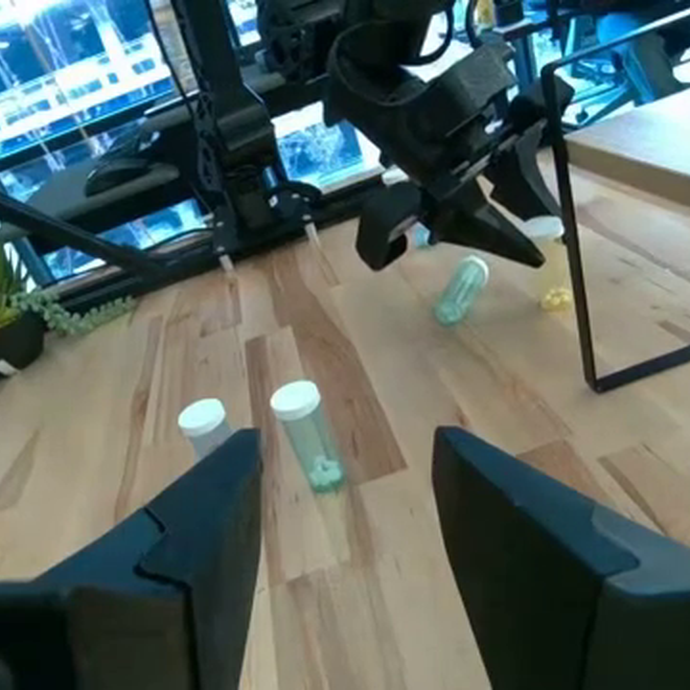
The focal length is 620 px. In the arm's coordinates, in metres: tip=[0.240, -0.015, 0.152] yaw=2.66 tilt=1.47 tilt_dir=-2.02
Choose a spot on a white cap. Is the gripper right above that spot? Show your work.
White cap: at (296, 399)
Spot straight below the gripper: below the picture
Offset right in the picture: about -0.046 m
Offset up in the picture: about 0.195 m
Picture right, in the arm's axes = (cos(yaw), sin(yaw)) = (cos(2.66), sin(2.66)) = (-0.886, 0.463)
Picture up, in the arm's axes = (-sin(yaw), cos(yaw)) = (-0.463, -0.886)
Move = offset right * picture right + offset up * picture up = -0.046 * (-0.886, 0.463) + 0.195 * (-0.463, -0.886) = (-0.050, -0.194) m
Goal = tip + move = (0.240, -0.015) + (-0.050, -0.194) = (0.190, -0.209) m
Distance to move = sqrt((-0.050)^2 + (-0.194)^2) = 0.200 m
Lined up (within 0.02 m)? 0.200 >= 0.02, so no
